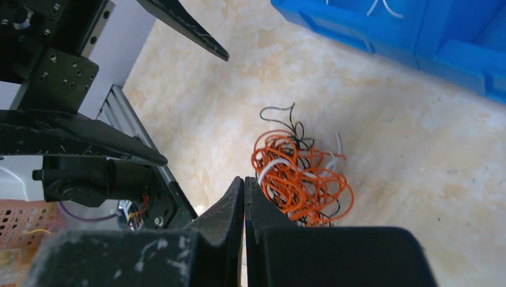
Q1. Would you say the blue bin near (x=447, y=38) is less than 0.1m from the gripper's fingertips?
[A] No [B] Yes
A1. A

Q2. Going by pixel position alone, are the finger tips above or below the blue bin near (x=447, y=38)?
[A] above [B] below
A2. B

